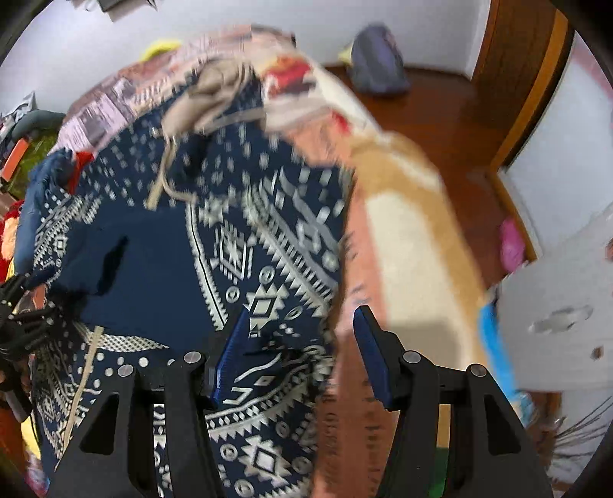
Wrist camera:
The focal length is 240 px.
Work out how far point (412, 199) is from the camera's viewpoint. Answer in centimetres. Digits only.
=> 19.7
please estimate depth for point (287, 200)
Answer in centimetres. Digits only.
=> 18.6
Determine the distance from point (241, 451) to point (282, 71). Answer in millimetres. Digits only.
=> 555
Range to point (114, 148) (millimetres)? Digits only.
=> 246
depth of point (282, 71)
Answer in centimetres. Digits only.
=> 36.6
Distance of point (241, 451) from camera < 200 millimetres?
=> yes
